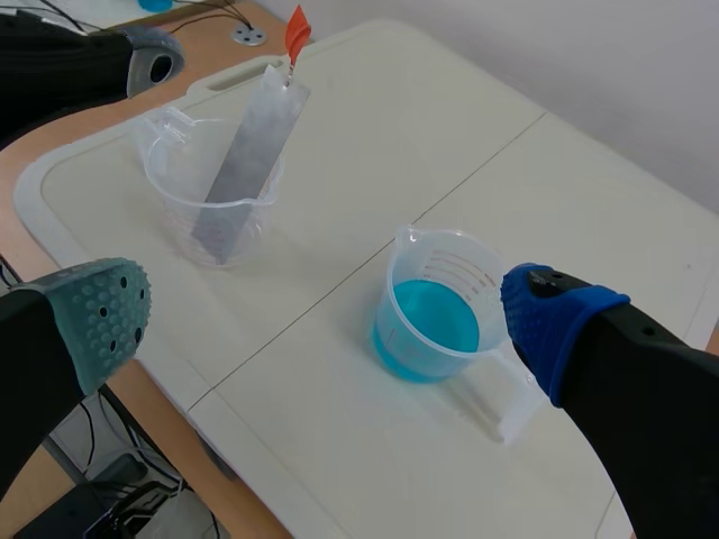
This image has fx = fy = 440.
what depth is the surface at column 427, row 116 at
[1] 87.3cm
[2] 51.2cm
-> [2] 51.2cm
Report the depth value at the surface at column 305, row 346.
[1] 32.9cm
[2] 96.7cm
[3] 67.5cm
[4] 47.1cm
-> [1] 32.9cm
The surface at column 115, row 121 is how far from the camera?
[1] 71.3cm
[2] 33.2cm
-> [1] 71.3cm
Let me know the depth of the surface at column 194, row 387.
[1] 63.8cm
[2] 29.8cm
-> [2] 29.8cm
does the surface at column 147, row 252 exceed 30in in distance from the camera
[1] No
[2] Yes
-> [1] No
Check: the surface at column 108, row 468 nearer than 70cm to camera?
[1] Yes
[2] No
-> [2] No
